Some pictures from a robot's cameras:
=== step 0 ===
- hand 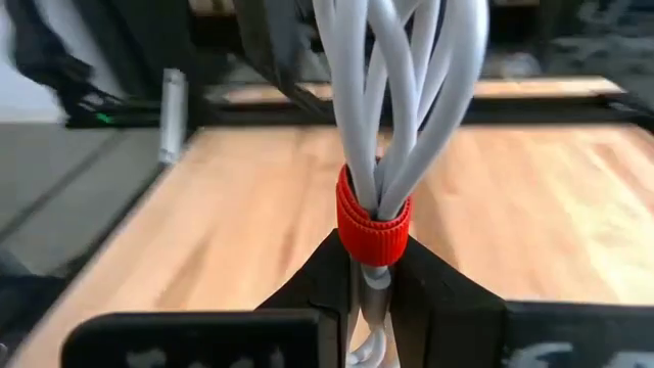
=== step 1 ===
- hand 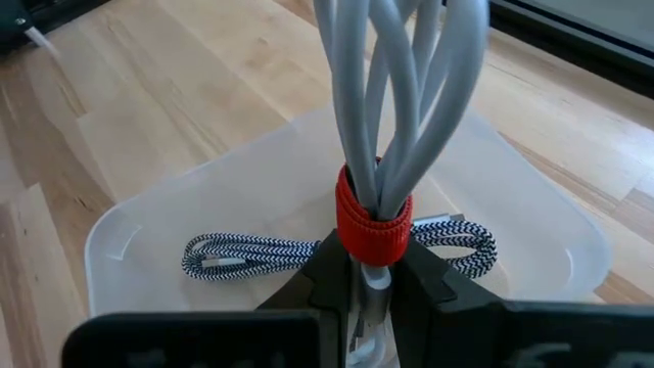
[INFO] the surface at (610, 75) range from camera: 0.231 m.
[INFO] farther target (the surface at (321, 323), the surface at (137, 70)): The surface at (137, 70).
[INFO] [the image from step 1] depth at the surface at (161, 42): 0.332 m.
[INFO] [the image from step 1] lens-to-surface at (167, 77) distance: 0.303 m.
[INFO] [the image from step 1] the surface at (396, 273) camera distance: 0.079 m.
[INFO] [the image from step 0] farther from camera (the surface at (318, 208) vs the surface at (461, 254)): The surface at (318, 208).
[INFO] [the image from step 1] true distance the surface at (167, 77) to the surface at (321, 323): 0.328 m.
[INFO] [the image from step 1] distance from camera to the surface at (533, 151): 0.213 m.
